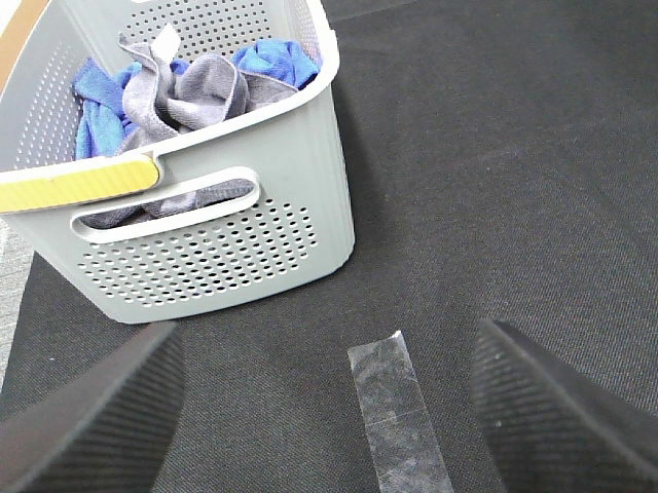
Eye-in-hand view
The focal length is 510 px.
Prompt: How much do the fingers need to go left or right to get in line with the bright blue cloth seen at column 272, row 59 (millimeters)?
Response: Probably 48mm left.

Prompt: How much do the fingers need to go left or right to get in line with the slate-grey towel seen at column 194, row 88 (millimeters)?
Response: Probably 120mm left.

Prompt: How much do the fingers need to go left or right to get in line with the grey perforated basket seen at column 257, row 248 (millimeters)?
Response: Probably 48mm left.

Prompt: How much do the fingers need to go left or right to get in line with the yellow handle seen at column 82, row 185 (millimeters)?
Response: Probably 136mm left.

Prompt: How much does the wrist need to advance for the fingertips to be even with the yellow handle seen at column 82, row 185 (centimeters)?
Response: Estimated 18.0cm.

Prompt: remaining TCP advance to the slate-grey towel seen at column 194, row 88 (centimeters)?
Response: Approximately 40.0cm.

